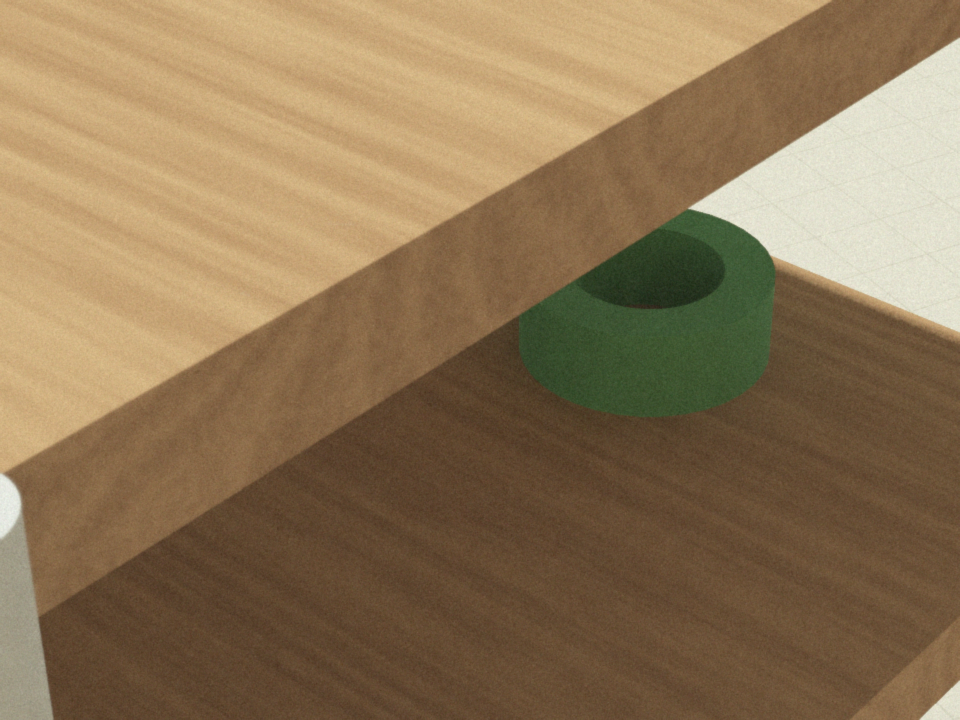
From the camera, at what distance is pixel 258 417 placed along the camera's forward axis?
0.730 feet

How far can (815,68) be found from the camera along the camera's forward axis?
0.283m

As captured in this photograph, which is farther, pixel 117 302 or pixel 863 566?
pixel 863 566

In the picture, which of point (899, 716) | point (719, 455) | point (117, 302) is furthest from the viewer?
point (719, 455)

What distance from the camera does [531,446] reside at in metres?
0.437

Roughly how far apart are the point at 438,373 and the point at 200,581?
0.079 metres

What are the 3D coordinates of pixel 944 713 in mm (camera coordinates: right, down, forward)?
(125, 95, 601)

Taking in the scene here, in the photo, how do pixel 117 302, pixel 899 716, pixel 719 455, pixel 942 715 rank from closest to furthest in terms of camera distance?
pixel 117 302 < pixel 899 716 < pixel 719 455 < pixel 942 715

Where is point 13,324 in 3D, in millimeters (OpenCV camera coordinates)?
(-46, -3, 218)

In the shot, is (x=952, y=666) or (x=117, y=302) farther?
(x=952, y=666)

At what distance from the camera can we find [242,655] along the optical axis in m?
0.387

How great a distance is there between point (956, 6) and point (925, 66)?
0.635 m

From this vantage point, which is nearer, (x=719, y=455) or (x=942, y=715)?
(x=719, y=455)

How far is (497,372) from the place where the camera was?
45.9 cm

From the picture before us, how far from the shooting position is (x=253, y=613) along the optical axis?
39.6 cm

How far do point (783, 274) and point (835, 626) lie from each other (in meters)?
0.118

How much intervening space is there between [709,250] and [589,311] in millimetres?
36

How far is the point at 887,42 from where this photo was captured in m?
0.295

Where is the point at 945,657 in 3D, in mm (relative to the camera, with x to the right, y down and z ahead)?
(83, 53, 396)

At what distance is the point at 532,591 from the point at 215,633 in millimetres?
57

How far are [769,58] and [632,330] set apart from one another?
16.7 cm

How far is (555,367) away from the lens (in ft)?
1.472

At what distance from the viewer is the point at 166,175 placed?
243 mm
